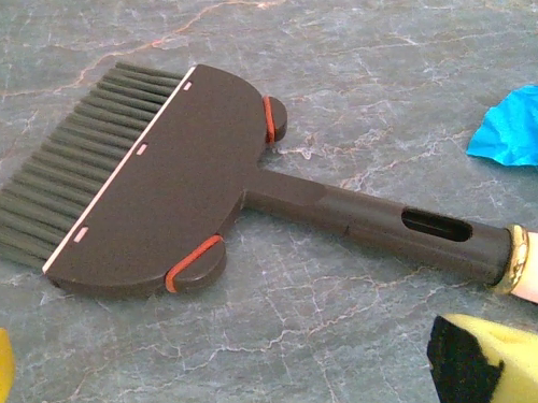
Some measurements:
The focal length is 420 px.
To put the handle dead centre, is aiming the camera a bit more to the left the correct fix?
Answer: No
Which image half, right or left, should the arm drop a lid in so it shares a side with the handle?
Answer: Right
